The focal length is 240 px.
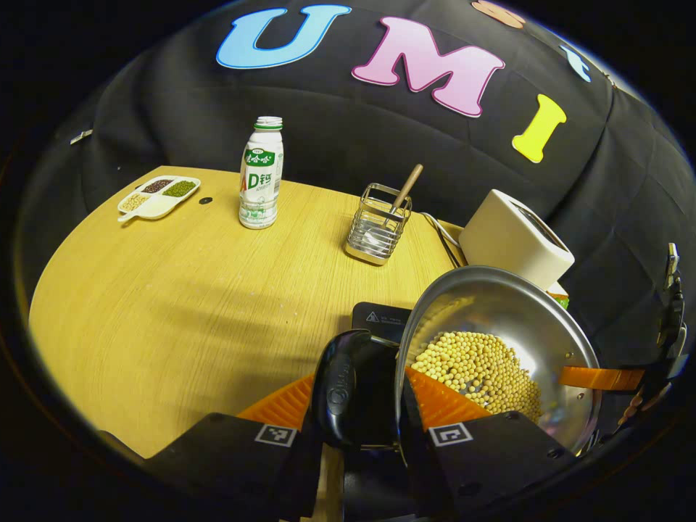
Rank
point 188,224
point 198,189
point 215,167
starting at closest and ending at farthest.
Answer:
point 188,224 → point 198,189 → point 215,167

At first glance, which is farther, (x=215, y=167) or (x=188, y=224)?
(x=215, y=167)

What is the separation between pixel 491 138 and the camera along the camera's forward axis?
1.542ft

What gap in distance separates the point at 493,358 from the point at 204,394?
0.302 meters

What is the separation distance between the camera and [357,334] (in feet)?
0.428

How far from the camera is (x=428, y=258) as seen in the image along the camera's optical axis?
1.394ft

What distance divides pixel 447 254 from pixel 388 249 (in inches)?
7.16

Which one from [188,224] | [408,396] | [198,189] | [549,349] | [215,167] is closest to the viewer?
[408,396]

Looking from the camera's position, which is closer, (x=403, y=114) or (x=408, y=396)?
(x=408, y=396)

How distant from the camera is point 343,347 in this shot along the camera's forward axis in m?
0.117

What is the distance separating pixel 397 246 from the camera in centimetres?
42.8

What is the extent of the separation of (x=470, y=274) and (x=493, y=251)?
230 millimetres

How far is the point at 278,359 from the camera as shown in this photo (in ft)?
0.684

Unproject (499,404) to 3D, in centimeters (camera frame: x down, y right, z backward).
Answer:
(16.4, 14.9, -15.1)

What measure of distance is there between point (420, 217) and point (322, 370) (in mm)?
533

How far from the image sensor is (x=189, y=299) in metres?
0.230

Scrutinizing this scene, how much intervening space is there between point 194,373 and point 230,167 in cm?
56.6

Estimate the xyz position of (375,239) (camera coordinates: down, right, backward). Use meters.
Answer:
(-0.037, 0.041, -0.350)

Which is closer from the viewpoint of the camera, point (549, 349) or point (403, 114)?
point (549, 349)

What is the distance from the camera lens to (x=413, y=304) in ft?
1.041

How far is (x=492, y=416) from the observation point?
0.192ft

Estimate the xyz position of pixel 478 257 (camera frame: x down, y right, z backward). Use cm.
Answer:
(-0.8, 25.3, -40.2)

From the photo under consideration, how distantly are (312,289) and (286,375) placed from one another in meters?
0.131
